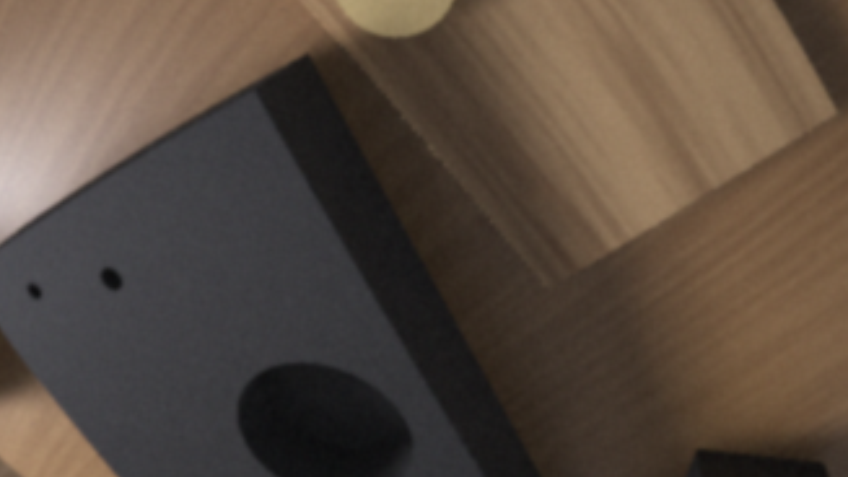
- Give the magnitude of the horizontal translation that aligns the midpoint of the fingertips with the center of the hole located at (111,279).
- 9.2cm
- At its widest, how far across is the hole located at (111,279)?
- 0.7cm
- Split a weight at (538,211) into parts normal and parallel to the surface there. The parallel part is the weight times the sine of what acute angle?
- 0°
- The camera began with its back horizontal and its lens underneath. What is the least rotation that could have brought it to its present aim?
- 29°
